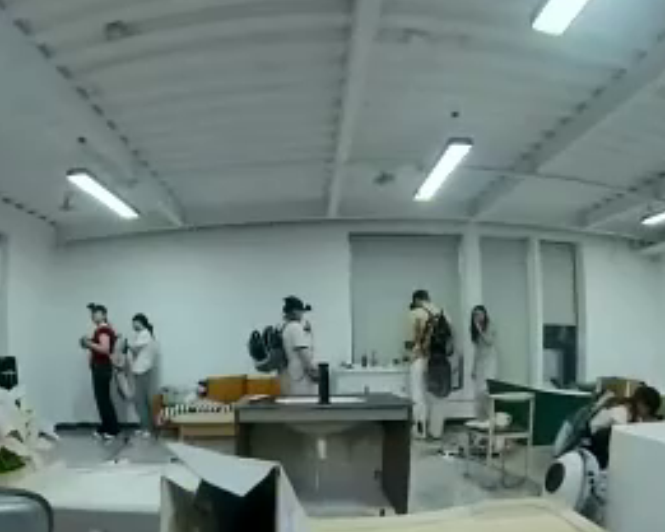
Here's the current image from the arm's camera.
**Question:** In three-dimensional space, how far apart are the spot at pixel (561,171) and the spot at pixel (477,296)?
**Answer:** 1.73 meters

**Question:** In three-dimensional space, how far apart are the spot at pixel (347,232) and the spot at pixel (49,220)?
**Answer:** 3.87 meters

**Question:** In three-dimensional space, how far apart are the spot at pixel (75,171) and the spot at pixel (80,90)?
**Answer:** 0.70 meters

